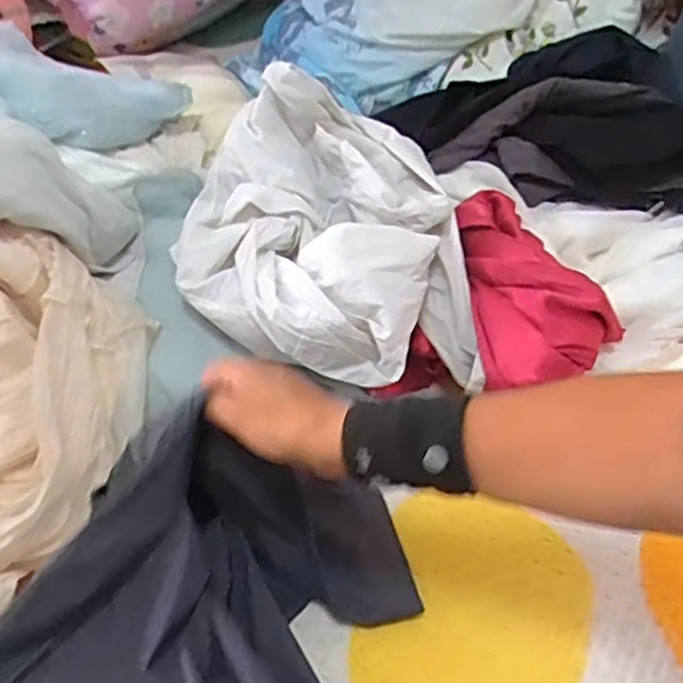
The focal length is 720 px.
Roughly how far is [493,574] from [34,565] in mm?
315

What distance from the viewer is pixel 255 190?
1.949ft

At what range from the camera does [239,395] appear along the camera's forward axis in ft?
1.351

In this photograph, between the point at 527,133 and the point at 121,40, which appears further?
the point at 121,40

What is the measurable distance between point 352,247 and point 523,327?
5.69 inches

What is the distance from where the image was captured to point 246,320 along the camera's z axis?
560 mm

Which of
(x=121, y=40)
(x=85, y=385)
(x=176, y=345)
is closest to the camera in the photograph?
(x=85, y=385)

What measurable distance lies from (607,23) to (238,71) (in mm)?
486

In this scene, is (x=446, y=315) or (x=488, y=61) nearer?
(x=446, y=315)

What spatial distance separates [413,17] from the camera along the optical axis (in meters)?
0.938

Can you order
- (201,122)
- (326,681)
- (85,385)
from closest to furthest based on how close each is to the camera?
(326,681) → (85,385) → (201,122)

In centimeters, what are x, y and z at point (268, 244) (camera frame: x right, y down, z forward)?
(-5.9, -7.8, 58.2)

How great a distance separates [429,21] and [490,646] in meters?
0.772

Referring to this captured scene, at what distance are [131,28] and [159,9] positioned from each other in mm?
52

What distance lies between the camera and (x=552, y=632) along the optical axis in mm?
467

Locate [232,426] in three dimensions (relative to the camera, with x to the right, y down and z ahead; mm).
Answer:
(-62, 49, 412)

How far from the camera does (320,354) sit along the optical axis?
545mm

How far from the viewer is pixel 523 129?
0.722 meters

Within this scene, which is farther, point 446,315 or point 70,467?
point 446,315

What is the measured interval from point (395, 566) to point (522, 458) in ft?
0.634

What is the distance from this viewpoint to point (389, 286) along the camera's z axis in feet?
1.785

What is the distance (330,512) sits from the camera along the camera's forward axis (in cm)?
51.6

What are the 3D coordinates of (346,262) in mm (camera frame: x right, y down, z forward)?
(4, -60, 554)
